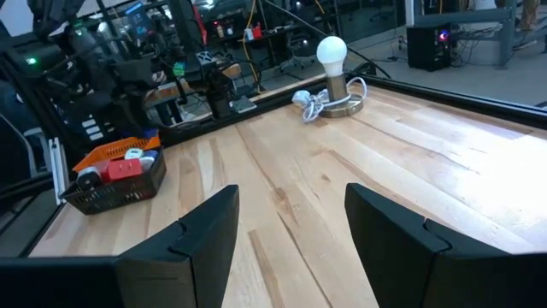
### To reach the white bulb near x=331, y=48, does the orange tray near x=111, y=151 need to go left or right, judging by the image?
Right.

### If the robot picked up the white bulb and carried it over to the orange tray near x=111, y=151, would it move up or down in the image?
Down.

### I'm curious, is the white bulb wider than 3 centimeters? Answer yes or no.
Yes.

